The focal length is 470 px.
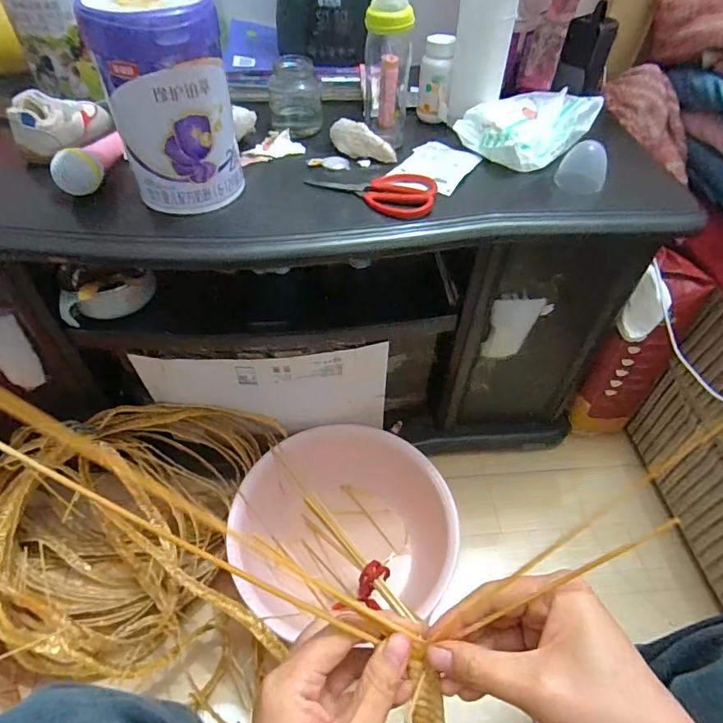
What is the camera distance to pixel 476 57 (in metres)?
0.648

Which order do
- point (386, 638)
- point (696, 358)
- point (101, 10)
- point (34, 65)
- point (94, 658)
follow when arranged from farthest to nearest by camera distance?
point (696, 358)
point (34, 65)
point (94, 658)
point (101, 10)
point (386, 638)

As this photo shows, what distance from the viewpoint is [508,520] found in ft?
2.981

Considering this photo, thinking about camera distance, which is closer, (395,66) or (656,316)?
(395,66)

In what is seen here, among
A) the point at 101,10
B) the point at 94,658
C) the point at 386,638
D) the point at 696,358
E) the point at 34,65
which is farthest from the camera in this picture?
the point at 696,358

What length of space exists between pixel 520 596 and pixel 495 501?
2.229 feet

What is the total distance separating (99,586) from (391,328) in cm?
64.3

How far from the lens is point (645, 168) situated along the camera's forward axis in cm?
69.3

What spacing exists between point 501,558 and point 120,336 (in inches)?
29.99

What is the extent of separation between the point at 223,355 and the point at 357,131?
0.365 m

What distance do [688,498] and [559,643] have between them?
76.5 cm

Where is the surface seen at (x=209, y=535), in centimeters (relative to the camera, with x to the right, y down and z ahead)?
(-25.5, 29.1, 79.1)

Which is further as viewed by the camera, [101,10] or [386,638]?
[101,10]

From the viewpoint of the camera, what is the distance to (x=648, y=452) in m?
0.928

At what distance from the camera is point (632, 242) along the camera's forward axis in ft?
2.169

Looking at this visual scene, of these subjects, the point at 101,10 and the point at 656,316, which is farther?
the point at 656,316

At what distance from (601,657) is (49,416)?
804 mm

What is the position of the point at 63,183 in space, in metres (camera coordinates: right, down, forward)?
(-0.341, -0.204, 0.541)

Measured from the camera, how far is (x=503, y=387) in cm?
86.7

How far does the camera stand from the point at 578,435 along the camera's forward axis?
0.937 m

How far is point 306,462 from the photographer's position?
0.893m

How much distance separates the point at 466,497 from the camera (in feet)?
2.958

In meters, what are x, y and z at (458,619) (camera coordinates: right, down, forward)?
(0.057, 0.151, 0.277)
